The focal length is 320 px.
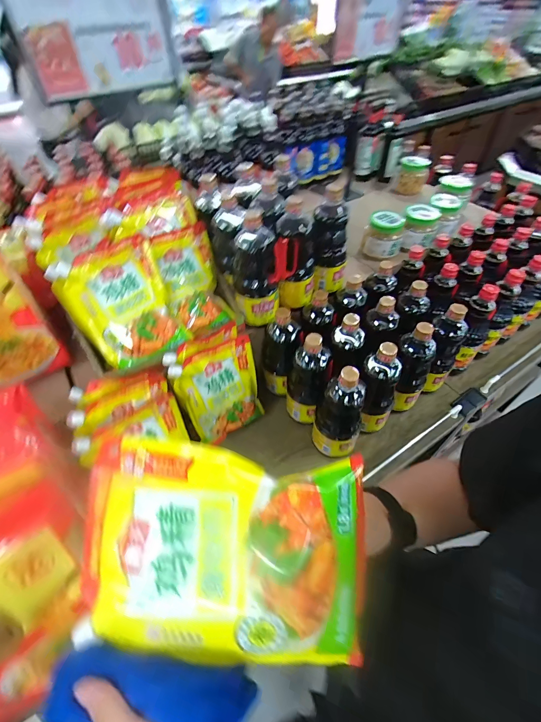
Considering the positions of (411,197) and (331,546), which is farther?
(411,197)

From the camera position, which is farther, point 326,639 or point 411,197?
point 411,197

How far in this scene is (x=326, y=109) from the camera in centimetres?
113.5

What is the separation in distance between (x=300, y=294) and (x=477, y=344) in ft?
1.549

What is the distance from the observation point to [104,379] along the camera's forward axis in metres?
0.624

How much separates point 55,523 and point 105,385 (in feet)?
0.844

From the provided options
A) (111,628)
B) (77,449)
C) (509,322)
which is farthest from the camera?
(509,322)

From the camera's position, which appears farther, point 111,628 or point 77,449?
point 77,449

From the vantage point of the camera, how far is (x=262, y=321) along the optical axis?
2.485 feet

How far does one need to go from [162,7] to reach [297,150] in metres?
0.548

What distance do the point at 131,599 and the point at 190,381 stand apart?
0.440 meters

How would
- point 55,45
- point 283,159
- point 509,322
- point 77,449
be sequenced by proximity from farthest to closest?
1. point 509,322
2. point 283,159
3. point 55,45
4. point 77,449

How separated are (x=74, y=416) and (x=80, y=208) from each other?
414mm

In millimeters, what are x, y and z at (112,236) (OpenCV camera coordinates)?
(-320, -251, 652)

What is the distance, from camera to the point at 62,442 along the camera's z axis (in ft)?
1.921

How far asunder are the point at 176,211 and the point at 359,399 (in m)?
0.560

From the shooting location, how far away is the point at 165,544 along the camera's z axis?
281mm

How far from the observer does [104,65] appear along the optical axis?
687 millimetres

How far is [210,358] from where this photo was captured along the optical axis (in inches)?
26.90

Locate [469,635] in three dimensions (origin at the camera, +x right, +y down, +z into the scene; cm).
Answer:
(15.5, 21.3, 25.1)

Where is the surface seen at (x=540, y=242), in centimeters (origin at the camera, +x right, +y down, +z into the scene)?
(86.3, -37.7, 103.1)

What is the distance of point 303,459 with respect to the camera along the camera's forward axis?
2.575ft

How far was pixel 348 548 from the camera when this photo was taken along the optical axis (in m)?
0.283
